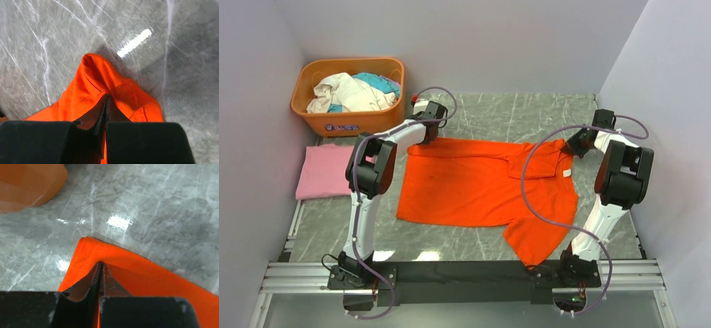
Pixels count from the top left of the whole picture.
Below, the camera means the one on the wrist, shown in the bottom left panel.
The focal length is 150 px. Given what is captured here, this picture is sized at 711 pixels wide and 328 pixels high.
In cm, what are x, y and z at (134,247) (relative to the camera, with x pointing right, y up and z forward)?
(2.4, -0.2, 14.7)

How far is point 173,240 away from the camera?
14.0cm

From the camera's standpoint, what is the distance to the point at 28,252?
0.559ft

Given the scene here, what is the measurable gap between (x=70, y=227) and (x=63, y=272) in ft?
0.16

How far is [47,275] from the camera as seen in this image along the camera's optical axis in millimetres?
168

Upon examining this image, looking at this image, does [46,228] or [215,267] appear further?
[46,228]

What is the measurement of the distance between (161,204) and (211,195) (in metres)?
0.04

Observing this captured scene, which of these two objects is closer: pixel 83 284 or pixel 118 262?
pixel 83 284

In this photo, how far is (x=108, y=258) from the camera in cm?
15.0

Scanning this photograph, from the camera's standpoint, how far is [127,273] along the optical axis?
5.76 inches

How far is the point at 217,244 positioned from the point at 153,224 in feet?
0.19

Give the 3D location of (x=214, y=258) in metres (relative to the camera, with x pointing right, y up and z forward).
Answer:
(0.093, -0.011, 0.134)

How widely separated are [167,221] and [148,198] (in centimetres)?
2.7

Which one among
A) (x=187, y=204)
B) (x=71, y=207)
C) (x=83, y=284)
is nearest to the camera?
(x=83, y=284)

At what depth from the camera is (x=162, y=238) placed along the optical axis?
0.14 metres

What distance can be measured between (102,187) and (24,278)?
0.442 ft

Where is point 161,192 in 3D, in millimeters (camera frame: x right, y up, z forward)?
(46, 48, 138)

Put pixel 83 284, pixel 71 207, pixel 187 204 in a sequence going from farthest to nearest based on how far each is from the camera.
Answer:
pixel 71 207, pixel 187 204, pixel 83 284

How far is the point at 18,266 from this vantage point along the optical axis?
175 mm

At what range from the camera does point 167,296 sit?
0.459 ft

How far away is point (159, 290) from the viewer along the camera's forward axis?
141mm

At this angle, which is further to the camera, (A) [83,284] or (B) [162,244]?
(B) [162,244]

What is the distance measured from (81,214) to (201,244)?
115 millimetres
